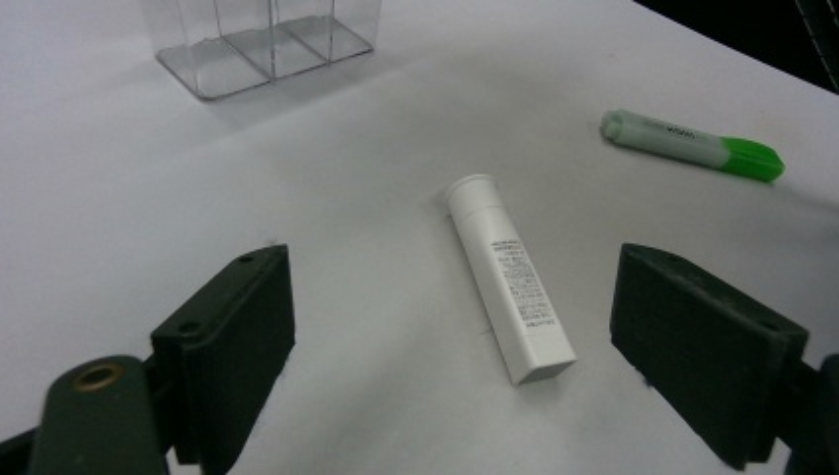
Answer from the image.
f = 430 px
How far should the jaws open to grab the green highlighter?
2.2 centimeters
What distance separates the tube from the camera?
16.6 centimeters
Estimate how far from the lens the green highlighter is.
27.6 centimeters
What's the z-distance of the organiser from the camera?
22.9 centimeters
